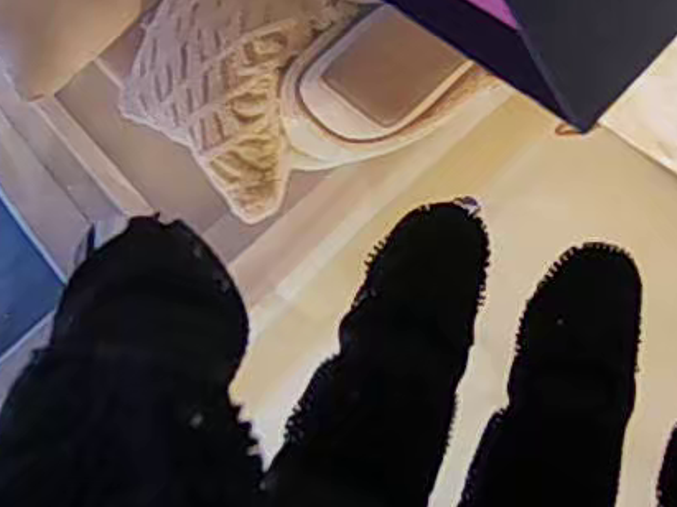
closer to viewer the surface at (577, 50) vs the surface at (499, 341) = The surface at (577, 50).
the surface at (646, 420) observed depth = 19 in.
the surface at (643, 18) z-depth = 9 in.
the surface at (457, 239) depth estimate = 5 in.
